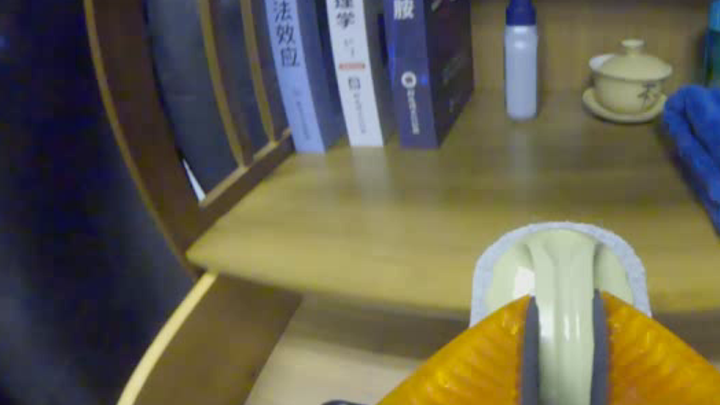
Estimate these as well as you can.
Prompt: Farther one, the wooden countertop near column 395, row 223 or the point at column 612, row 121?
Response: Looks like the point at column 612, row 121.

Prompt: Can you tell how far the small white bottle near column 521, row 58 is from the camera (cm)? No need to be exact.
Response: Approximately 37 cm.

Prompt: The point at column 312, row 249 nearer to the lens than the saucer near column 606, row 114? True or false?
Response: true

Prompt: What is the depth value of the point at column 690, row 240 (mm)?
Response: The camera is 215 mm from the point at column 690, row 240.

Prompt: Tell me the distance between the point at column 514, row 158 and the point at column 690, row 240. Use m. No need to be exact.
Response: I'd say 0.17 m.

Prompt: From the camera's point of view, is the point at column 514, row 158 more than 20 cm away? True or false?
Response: true

